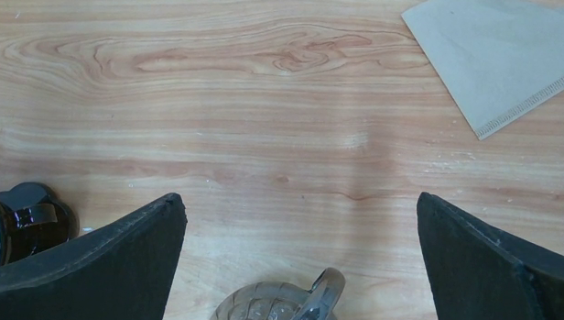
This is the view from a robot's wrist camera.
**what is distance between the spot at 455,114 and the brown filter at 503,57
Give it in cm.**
5.7cm

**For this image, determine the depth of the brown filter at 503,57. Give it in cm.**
29.4cm

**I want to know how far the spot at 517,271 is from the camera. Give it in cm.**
7.7cm

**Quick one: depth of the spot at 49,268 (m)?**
0.081m

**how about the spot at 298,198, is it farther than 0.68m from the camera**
no

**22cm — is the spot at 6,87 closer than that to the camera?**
no

